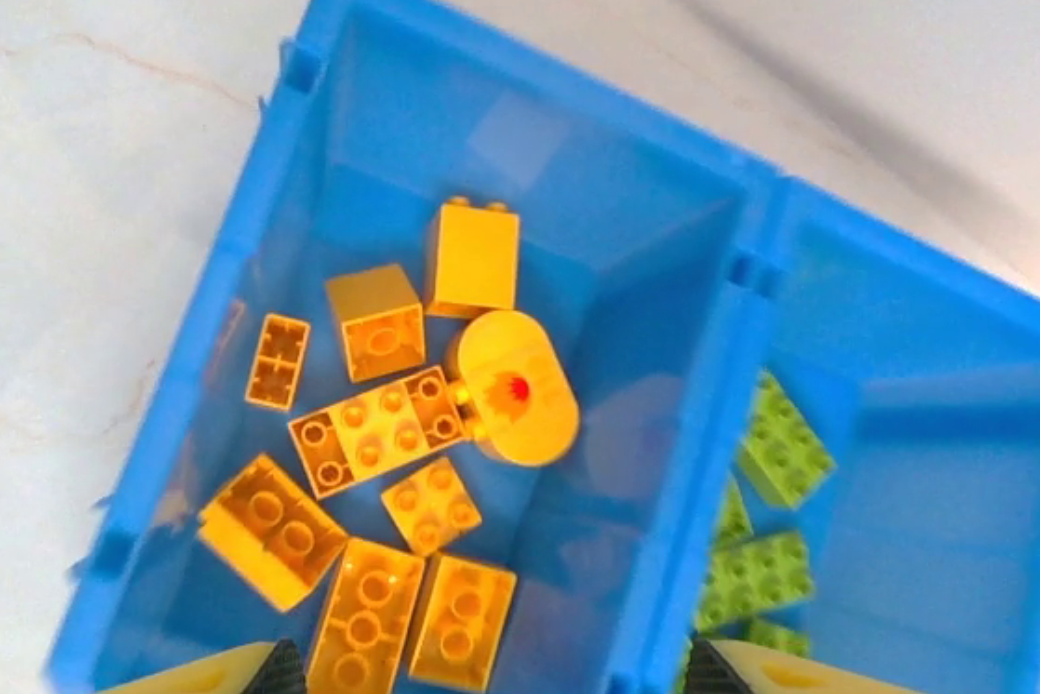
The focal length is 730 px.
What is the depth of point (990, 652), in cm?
26.5
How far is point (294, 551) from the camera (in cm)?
26.7
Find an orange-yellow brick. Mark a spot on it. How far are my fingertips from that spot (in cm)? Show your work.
Where the fingertips would meet: at (495, 678), depth ≈ 9.4 cm
Orange-yellow brick: at (467, 594), depth ≈ 29.0 cm
Ahead = object depth - fingertip depth = 29.0 - 9.4 = 19.6 cm
Right of the fingertips ≈ -0.8 cm
Down from the fingertips ≈ 4.0 cm
Total distance = √(ahead² + right² + down²) = √(19.6² + (-0.8)² + 4.0²) = 20.0 cm
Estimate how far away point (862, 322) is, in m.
0.296
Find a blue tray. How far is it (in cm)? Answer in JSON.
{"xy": [681, 268], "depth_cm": 26.4}
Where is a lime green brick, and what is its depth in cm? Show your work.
Position in the image: (756, 575)
Opposite edges: (738, 548), (758, 612)
Size in pixels = √((758 - 738)² + (612 - 548)²) = 67 px
True size ≈ 3.1 cm
Depth = focal length · true size / size in pixels = 730 · 3.1 / 67 = 33.8 cm
